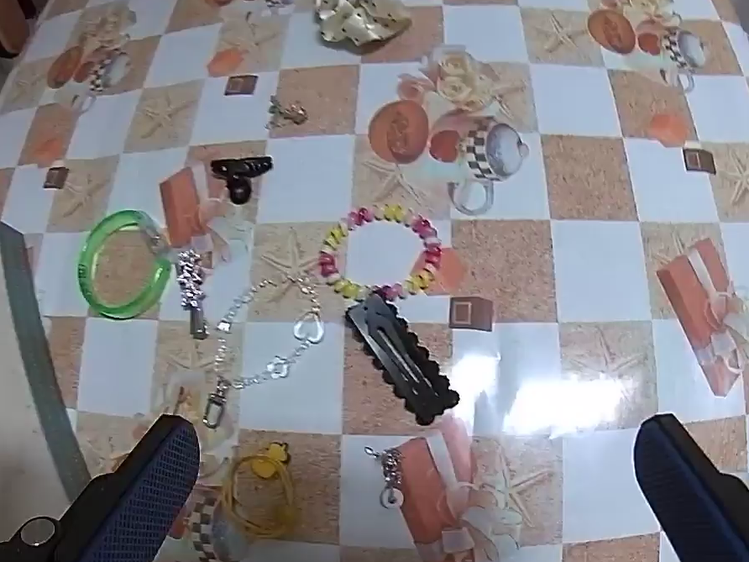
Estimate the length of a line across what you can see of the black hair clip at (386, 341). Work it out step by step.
Physical size ≈ 7.9 cm
Opposite edges: (357, 302), (442, 413)
Apparent size = √((442 − 357)² + (413 − 302)²) = 140 px
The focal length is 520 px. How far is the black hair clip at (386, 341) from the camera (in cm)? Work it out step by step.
Depth = focal length × physical size / apparent size = 520 × 7.9 / 140 = 29.3 cm
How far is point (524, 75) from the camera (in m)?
0.358
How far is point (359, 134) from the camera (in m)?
0.347
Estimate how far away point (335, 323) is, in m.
0.306
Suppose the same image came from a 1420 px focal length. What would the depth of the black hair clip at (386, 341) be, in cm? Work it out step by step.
Depth = focal length × physical size / apparent size = 1420 × 7.9 / 140 = 80.1 cm
